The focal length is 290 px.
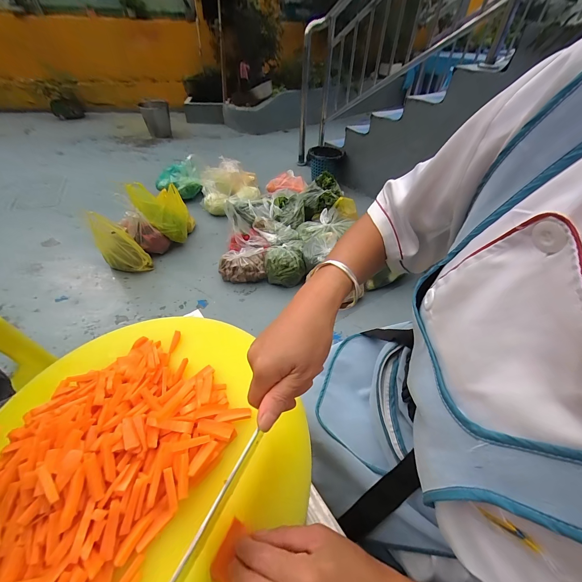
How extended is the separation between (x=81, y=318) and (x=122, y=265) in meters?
0.34

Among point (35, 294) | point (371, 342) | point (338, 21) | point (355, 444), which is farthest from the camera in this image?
point (338, 21)

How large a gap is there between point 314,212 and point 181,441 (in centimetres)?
169.9

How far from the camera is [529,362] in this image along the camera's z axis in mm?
184

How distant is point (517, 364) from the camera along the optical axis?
0.19m

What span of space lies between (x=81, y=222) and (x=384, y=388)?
2075 millimetres

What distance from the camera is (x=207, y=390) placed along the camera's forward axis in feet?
1.19

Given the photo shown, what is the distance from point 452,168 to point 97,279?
1676mm

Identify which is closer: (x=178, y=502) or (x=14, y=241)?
(x=178, y=502)

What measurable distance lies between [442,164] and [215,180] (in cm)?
180.6

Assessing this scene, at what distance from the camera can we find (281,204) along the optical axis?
187.0cm

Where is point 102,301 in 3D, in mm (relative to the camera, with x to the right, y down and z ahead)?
(-896, 52, 1364)

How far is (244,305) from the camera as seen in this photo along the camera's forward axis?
1.47m

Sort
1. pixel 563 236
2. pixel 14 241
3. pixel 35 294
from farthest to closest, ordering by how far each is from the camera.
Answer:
pixel 14 241
pixel 35 294
pixel 563 236

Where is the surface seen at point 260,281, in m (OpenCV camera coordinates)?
(-0.163, -0.052, 1.550)

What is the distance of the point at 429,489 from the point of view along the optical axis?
0.748 feet

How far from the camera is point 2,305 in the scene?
4.076 feet

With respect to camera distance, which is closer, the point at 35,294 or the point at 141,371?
the point at 141,371

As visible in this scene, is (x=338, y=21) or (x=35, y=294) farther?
(x=338, y=21)

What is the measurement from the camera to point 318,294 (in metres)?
0.27

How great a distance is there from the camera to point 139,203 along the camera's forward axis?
4.949 ft

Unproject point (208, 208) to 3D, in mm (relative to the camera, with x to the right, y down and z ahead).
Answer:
(-579, -582, 2013)

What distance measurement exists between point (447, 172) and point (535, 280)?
134 mm
